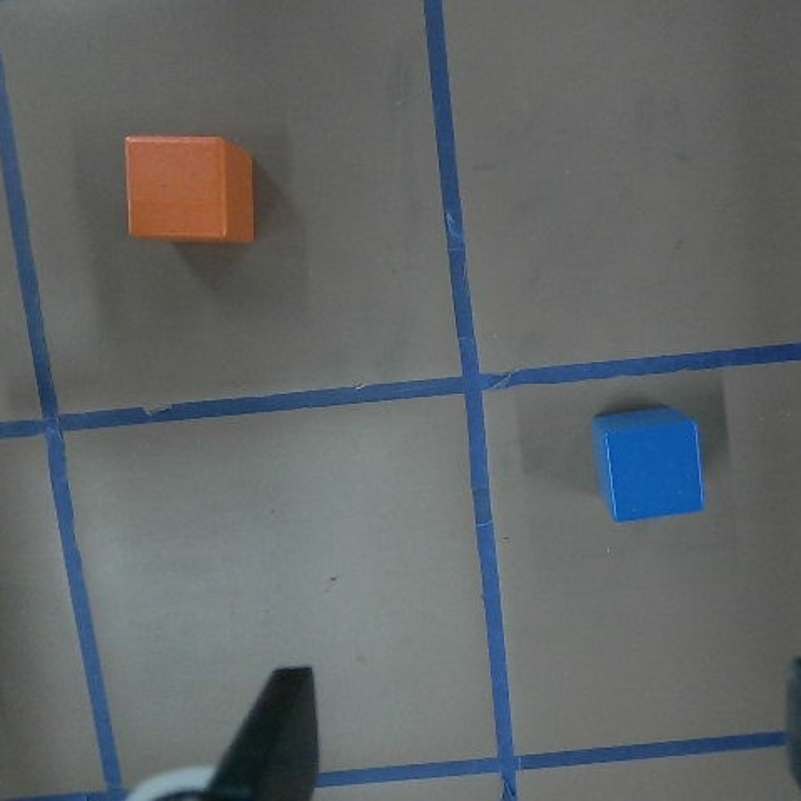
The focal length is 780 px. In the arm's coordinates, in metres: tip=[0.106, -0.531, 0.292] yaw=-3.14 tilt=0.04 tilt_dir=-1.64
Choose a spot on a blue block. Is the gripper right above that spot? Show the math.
Blue block: pixel (646, 449)
Going straight down, the gripper lands at: (510, 462)
Gap right in the image ≈ 0.070 m
Gap up in the image ≈ 0.013 m
Image right, in the arm's axes = (cos(yaw), sin(yaw)) = (cos(-3.14), sin(-3.14)) = (-1.000, -0.002)
Image up, in the arm's axes = (-sin(yaw), cos(yaw)) = (0.002, -1.000)
Move = gap right * image right + gap up * image up = 0.070 * (-1.000, -0.002) + 0.013 * (0.002, -1.000) = (-0.070, -0.013) m
Goal = tip + move = (0.106, -0.531) + (-0.070, -0.013) = (0.036, -0.544) m
Length of the move = sqrt((-0.070)^2 + (-0.013)^2) = 0.071 m
Lined up (within 0.02 m)? 0.071 >= 0.02, so no
